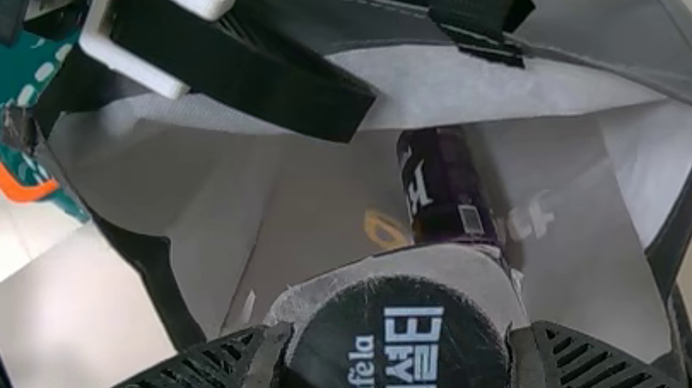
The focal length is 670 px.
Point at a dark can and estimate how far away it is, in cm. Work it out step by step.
Position in the image: (450, 209)
Edges: (407, 196), (479, 182)
Span in the image = √((479 - 407)² + (196 - 182)²) = 73 px
True span ≈ 5.0 cm
Distance = focal length · true span / span in the image = 670 · 5.0 / 73 = 45.9 cm
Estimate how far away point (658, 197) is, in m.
0.28
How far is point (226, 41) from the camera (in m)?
0.22
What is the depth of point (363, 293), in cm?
10.9
